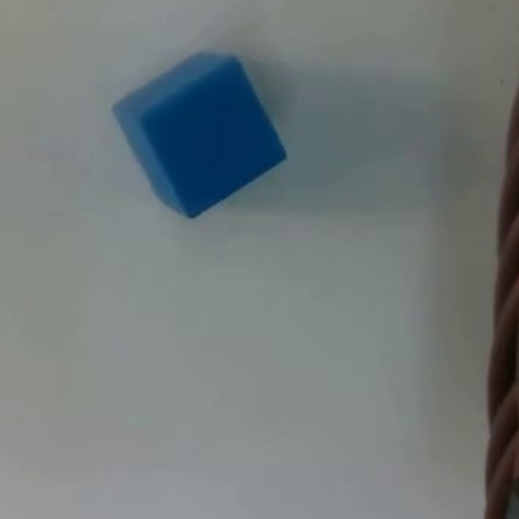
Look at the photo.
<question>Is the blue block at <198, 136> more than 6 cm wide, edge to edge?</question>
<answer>No.</answer>
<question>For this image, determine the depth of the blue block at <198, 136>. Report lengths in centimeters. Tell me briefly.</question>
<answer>Relative to the camera, the blue block at <198, 136> sits at a depth of 23.7 cm.</answer>
